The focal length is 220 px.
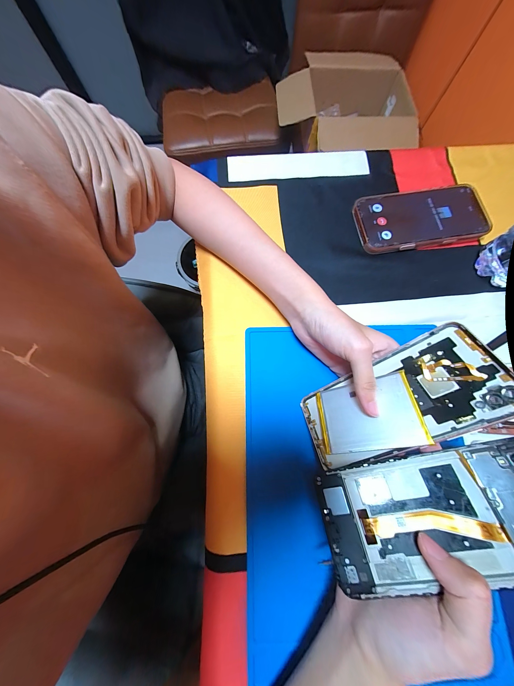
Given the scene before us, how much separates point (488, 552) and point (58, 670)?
30.5 cm

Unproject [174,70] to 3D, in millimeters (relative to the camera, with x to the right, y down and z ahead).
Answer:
(-300, -988, 792)

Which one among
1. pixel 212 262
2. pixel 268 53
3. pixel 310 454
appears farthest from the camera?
pixel 268 53

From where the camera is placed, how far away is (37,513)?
17.6 cm

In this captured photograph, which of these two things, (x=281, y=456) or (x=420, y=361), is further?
(x=281, y=456)

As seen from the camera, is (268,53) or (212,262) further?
(268,53)

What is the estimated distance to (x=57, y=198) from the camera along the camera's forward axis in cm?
16.2

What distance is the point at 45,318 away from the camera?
18.9 centimetres

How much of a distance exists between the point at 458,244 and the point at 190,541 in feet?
2.376

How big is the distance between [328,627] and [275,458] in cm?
12.1

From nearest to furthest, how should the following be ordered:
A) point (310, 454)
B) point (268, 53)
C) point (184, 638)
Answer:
point (310, 454) < point (184, 638) < point (268, 53)

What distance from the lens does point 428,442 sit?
15.7 cm

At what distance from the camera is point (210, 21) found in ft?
2.403

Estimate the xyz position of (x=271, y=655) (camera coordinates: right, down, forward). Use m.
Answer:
(0.013, 0.270, 0.189)

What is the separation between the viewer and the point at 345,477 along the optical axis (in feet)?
0.548

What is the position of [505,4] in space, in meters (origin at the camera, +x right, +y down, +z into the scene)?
(0.612, -0.833, 0.537)

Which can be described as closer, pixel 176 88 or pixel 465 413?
pixel 465 413

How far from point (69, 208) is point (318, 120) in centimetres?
70.4

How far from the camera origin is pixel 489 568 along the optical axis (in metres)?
0.131

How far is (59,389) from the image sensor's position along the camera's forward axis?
19.1cm

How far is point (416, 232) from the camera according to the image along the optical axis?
0.279 m

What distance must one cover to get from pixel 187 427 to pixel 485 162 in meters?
0.658

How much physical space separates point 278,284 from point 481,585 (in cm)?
23.9
